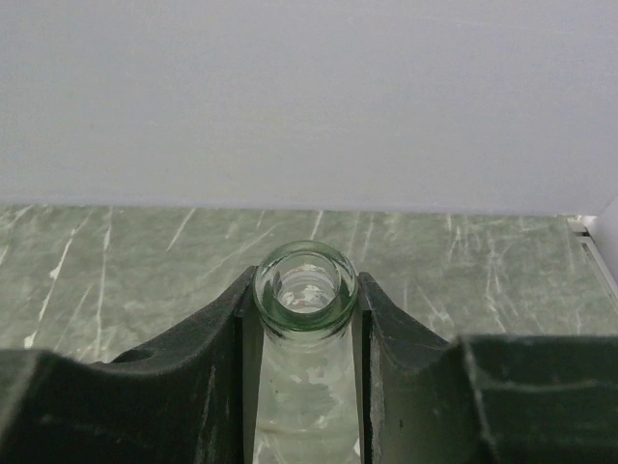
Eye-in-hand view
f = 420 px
Which of the two, pixel 408,198 or pixel 226,280, is further from the camera? Tell me briefly.
Farther: pixel 408,198

Which one is closer to the lens, pixel 124,175 or pixel 588,414, in this image? Tell me briefly.
The closer one is pixel 588,414.

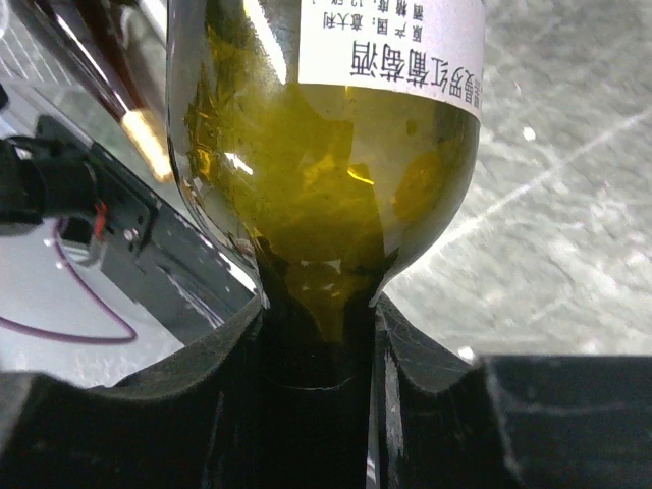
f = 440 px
Which of the two, pixel 360,88 or pixel 649,316, is further from the camera? Tell me briefly.
Farther: pixel 649,316

Which one is closer to the lens, pixel 299,228 or pixel 156,222, in this image? Tell me briefly.
The closer one is pixel 299,228.

